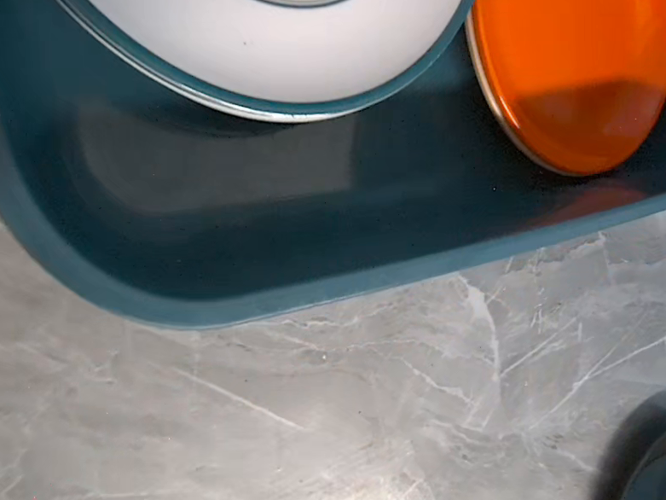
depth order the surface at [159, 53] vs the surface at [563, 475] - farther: The surface at [563, 475]
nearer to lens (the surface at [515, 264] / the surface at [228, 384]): The surface at [228, 384]
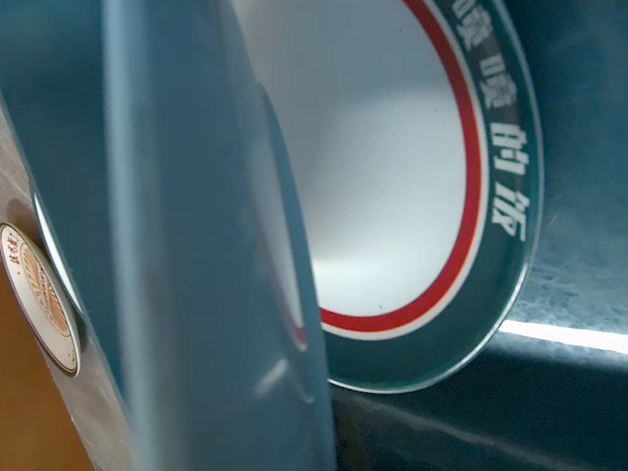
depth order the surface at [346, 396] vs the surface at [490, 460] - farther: The surface at [346, 396]
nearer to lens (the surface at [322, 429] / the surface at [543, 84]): The surface at [322, 429]
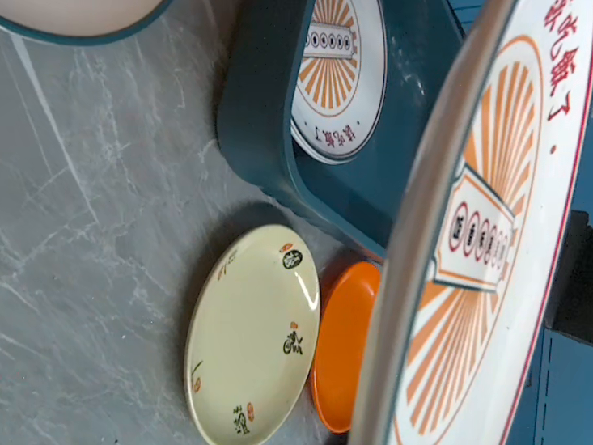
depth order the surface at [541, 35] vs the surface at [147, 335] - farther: The surface at [147, 335]
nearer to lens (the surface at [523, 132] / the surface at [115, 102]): The surface at [523, 132]
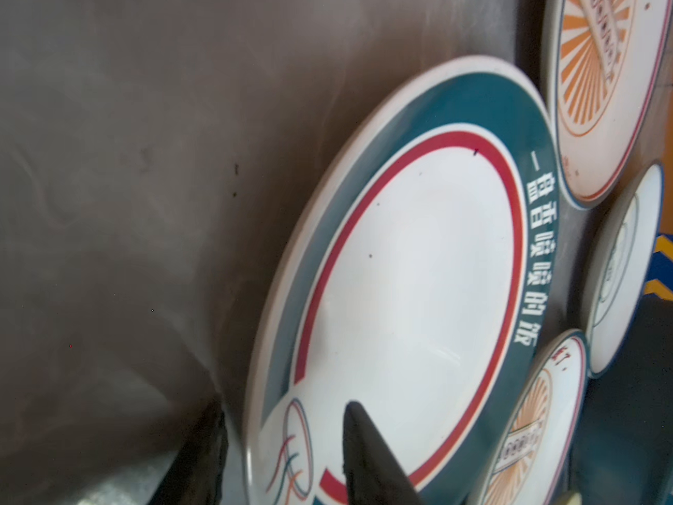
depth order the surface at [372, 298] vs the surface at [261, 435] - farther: The surface at [372, 298]
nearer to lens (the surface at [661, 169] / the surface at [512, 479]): The surface at [512, 479]
